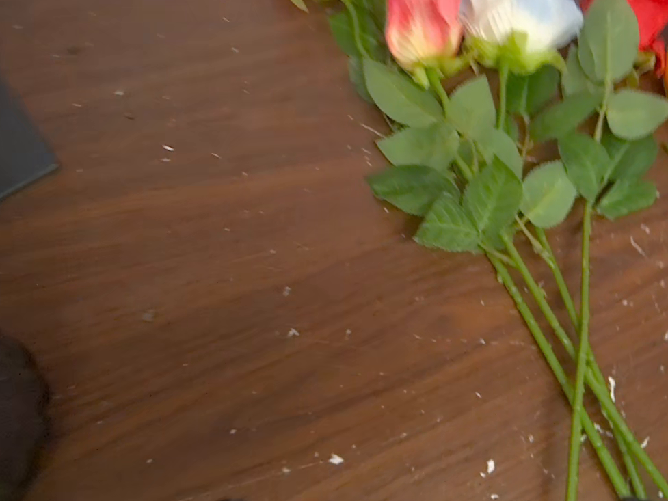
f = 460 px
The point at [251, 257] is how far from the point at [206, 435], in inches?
3.6 inches
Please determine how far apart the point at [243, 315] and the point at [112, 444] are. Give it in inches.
3.2 inches
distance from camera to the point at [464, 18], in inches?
11.5 inches
